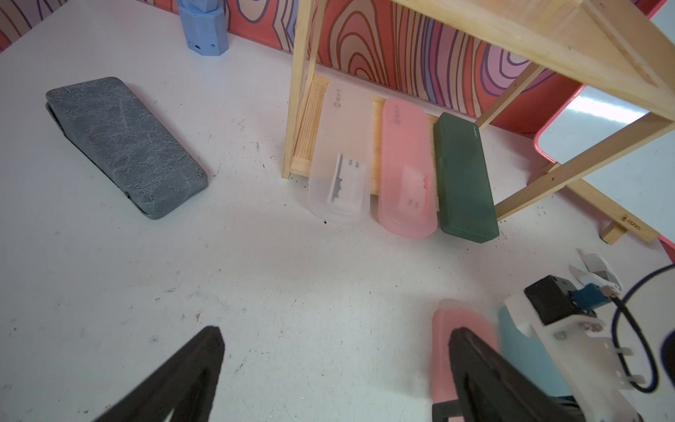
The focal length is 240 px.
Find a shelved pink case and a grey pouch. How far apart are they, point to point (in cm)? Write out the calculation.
Shelved pink case: at (405, 172), depth ≈ 31.7 cm
Grey pouch: at (121, 142), depth ≈ 23.8 cm
Gap across the image ≈ 31.0 cm
Depth gap = 31.7 - 23.8 = 7.9 cm
Distance = sqrt(gap across the image^2 + depth gap^2) = sqrt(31.0^2 + 7.9^2) = 32.0 cm
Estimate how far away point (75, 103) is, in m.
0.239
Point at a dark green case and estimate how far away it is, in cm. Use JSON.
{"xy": [463, 176], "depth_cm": 33.3}
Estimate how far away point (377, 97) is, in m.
0.392
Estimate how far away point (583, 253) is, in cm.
40.8
